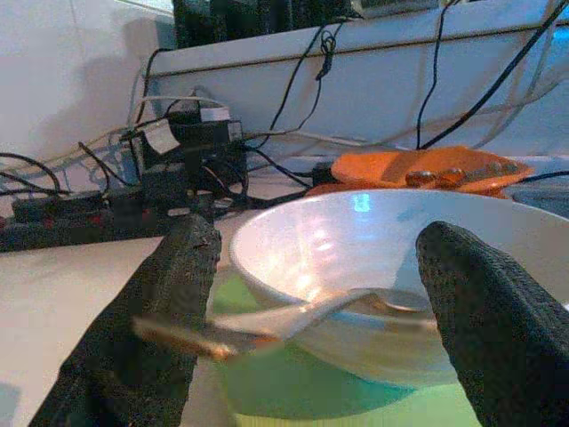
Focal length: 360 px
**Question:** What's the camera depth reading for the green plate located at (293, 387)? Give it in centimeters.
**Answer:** 16.9 cm

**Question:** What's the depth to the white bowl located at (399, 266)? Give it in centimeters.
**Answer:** 22.8 cm

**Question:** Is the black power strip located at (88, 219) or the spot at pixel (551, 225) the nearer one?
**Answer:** the spot at pixel (551, 225)

